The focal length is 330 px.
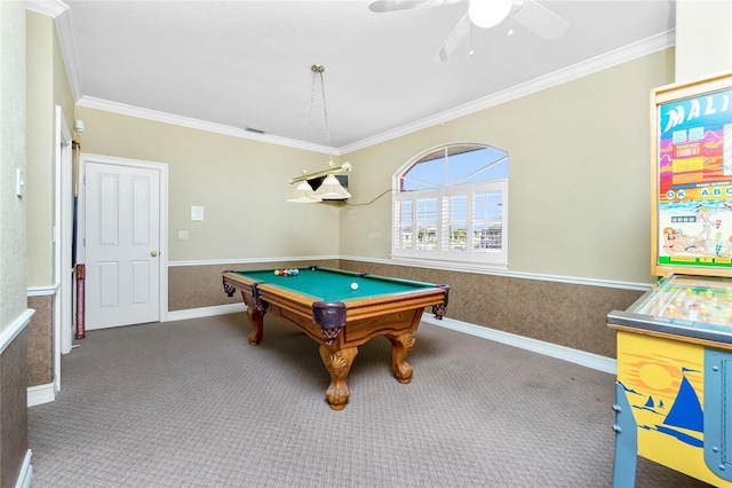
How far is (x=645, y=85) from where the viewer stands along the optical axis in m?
2.73

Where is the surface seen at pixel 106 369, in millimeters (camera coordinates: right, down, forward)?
(-2262, 1094, 2873)

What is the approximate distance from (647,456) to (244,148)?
531 cm

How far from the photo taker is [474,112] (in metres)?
3.98

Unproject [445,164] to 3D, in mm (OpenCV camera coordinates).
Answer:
(1065, -1065, 4406)

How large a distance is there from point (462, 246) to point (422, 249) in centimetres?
66

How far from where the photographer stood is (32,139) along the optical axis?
2260 mm

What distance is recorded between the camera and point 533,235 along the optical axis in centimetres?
347

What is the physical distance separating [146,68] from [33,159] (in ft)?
4.69

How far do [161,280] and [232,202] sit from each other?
144cm

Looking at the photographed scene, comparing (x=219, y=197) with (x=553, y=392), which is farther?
(x=219, y=197)

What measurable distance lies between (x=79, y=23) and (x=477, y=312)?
179 inches

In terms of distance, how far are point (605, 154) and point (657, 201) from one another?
1.09 meters

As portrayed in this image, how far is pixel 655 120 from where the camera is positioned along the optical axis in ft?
6.65

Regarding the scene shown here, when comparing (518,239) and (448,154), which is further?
(448,154)

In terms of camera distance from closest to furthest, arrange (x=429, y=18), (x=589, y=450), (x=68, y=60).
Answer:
(x=589, y=450)
(x=429, y=18)
(x=68, y=60)

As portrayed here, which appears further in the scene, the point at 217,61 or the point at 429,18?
the point at 217,61

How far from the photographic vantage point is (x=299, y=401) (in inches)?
93.5

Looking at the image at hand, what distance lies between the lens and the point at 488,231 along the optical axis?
3893 millimetres

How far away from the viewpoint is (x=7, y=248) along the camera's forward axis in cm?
132

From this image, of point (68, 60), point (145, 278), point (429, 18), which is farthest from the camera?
point (145, 278)

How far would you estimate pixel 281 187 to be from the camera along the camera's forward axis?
542cm

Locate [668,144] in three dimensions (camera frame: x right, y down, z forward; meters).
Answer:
(1.83, -0.60, 2.00)
